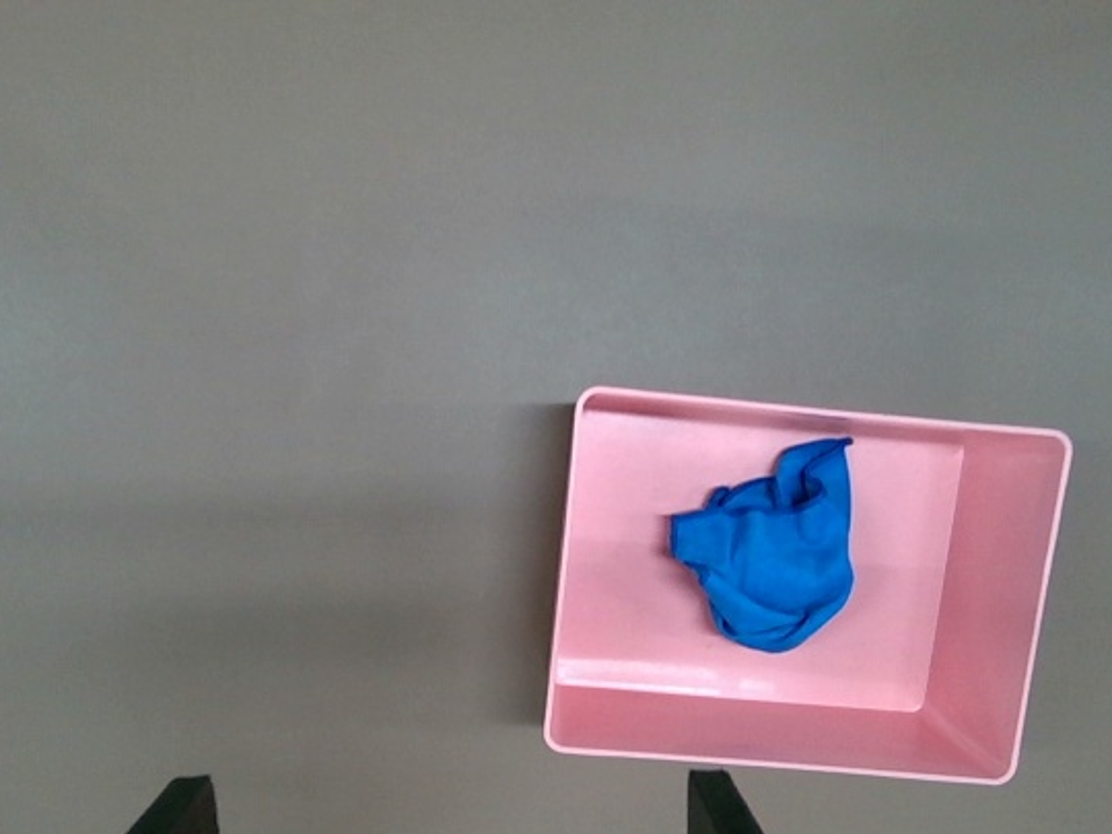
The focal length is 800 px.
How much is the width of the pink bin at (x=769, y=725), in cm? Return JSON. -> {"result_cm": 33}
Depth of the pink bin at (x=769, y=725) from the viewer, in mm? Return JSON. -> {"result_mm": 593}
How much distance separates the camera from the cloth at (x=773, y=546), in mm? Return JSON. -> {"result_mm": 569}
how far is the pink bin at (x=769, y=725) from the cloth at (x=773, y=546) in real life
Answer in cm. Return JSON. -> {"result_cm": 14}
